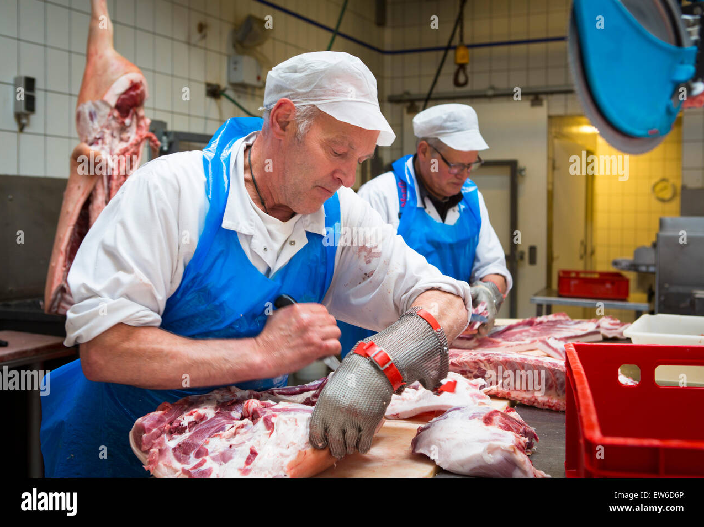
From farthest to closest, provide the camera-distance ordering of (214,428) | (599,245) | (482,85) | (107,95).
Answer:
1. (599,245)
2. (482,85)
3. (107,95)
4. (214,428)

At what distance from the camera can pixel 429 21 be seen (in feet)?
24.8

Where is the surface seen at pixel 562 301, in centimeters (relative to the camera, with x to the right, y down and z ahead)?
(182, 33, 521)

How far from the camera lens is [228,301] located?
5.17 ft

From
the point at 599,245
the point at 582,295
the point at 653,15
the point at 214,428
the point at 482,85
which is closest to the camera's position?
the point at 214,428

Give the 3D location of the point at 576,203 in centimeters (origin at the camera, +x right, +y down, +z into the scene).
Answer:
(292, -79, 783)

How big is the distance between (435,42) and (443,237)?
517 centimetres

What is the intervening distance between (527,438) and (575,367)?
0.35 metres

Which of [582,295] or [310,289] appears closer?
[310,289]

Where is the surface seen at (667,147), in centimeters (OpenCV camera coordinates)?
(440, -162, 841)

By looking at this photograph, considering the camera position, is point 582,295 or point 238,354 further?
point 582,295

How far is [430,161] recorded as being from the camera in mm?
3240

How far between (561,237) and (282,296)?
6428mm

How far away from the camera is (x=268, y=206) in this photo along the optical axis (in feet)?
5.68

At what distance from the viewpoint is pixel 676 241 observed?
431 cm

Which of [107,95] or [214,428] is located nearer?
[214,428]

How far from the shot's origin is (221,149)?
68.0 inches

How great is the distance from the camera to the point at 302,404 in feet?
5.21

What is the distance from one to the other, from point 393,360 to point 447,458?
26 centimetres

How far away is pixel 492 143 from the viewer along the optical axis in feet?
23.4

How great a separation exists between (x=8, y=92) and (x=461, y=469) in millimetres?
3480

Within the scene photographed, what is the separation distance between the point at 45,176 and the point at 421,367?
318 centimetres
